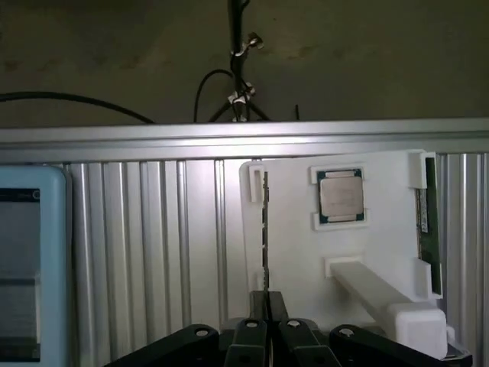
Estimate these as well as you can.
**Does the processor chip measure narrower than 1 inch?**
no

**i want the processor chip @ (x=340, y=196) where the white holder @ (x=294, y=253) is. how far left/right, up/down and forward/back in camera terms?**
left by 1.7 inches, then down by 2.4 inches, then forward by 0.6 inches

